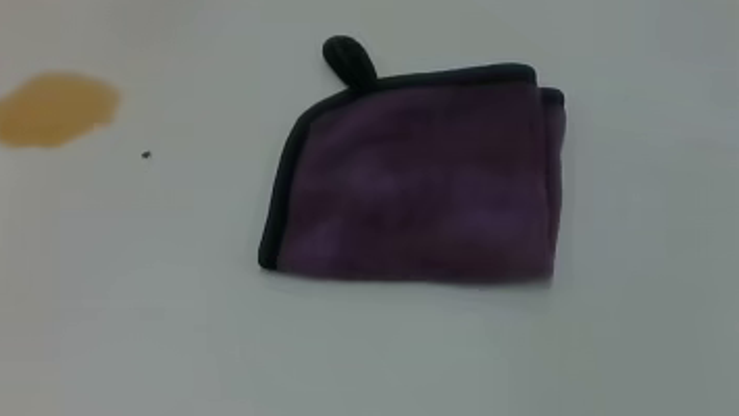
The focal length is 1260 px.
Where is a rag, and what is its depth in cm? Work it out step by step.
Position in the image: (417, 177)
Edges: (283, 150), (560, 194)
Size in the image = √((560 - 283)² + (194 - 150)²) = 280 px
Real size ≈ 12.9 cm
Depth = focal length × real size / size in the image = 1260 × 12.9 / 280 = 58.0 cm
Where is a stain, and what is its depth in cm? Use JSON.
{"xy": [51, 109], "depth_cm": 61.0}
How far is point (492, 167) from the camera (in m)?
0.574
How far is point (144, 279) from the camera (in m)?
0.559
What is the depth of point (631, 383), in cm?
53.4
